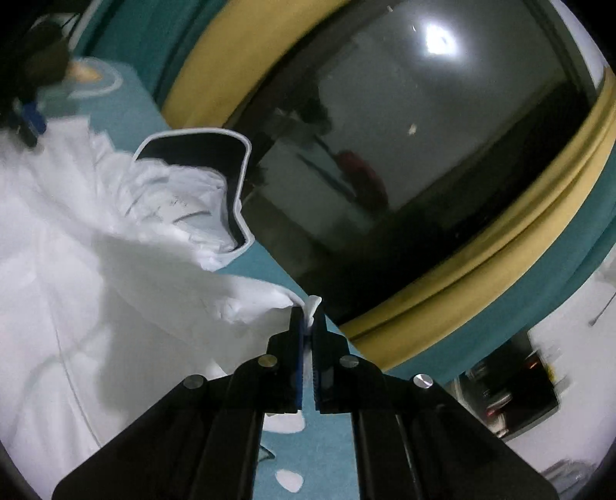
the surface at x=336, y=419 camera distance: 20 centimetres
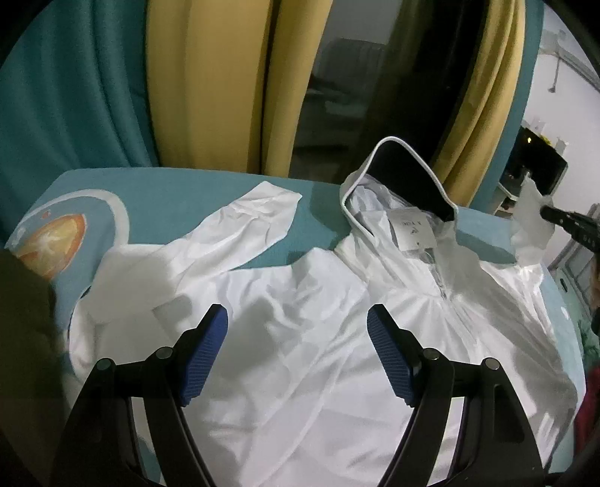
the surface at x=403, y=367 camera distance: 7 centimetres
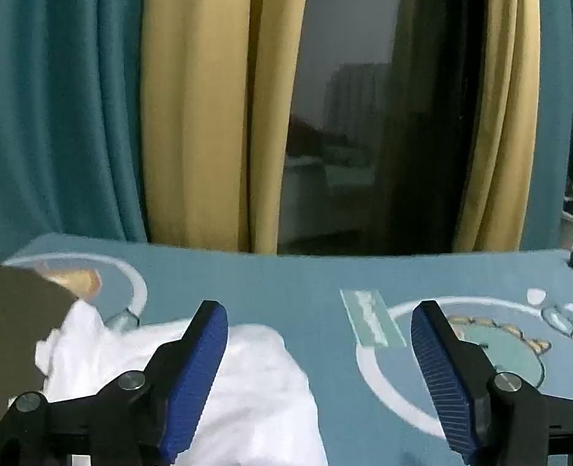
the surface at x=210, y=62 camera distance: 59 centimetres
